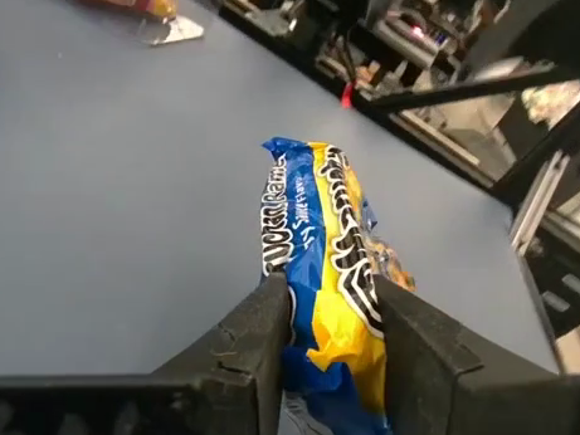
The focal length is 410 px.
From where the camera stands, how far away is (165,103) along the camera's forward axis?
31.8 centimetres

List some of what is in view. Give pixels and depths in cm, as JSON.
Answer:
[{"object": "packet", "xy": [323, 229], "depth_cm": 10.3}]

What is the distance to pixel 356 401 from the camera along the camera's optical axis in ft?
0.27

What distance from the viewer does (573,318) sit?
0.61 meters

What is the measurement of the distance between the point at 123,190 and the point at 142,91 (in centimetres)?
12.1

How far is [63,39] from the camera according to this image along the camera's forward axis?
0.31 meters

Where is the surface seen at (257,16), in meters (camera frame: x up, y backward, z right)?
(0.282, -0.573, -0.046)

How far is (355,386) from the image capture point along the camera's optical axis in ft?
0.26

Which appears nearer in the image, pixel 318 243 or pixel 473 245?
pixel 318 243

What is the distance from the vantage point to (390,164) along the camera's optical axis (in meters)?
0.48

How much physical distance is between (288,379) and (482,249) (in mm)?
401

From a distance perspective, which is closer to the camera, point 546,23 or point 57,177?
point 546,23

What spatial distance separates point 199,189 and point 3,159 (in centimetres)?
10.5

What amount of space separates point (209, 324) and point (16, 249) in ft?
0.29

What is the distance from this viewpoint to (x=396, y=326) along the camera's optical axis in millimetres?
81

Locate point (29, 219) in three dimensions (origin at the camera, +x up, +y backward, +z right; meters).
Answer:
(-0.001, -0.184, -0.118)

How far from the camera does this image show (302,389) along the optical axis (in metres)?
0.08
